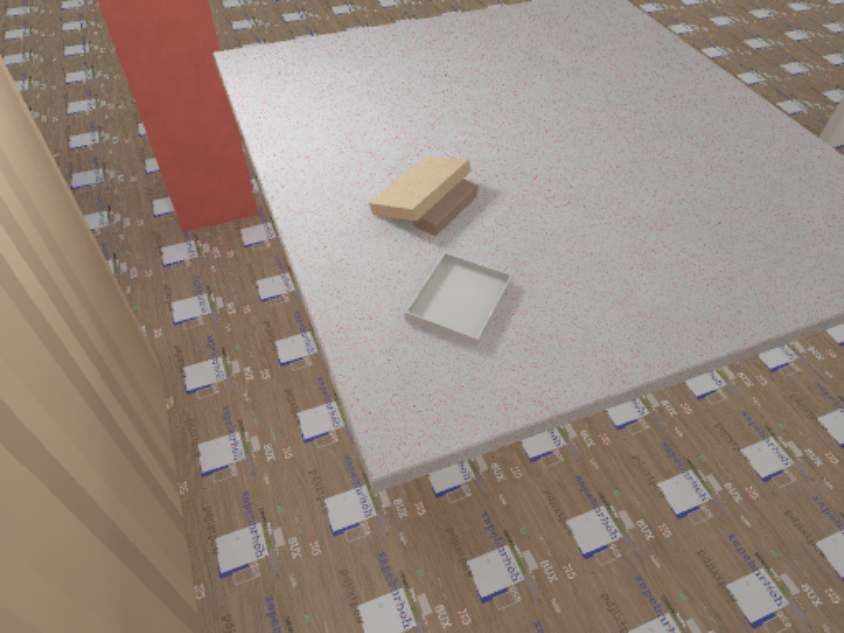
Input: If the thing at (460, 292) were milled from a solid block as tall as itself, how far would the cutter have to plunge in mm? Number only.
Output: 12
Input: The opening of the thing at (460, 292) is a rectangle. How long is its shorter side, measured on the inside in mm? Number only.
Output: 88
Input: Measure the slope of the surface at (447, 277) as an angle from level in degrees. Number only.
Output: 1
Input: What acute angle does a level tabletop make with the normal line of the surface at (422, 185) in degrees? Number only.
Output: 71
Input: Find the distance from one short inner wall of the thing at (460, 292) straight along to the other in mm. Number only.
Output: 109
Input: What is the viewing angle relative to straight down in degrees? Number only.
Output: 40
